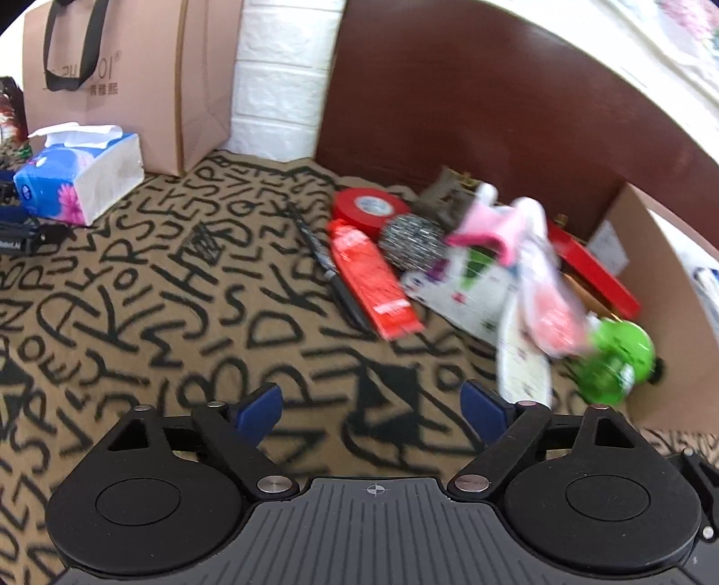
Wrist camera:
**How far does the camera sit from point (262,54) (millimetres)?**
291 mm.

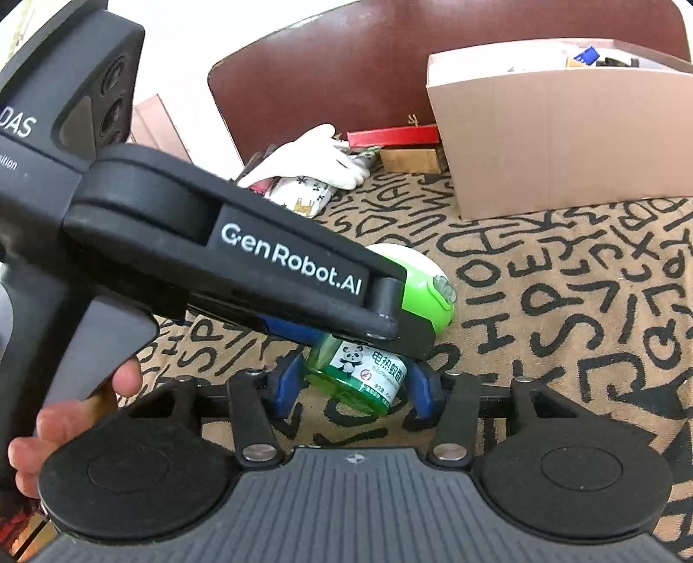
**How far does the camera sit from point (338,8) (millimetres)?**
345 mm.

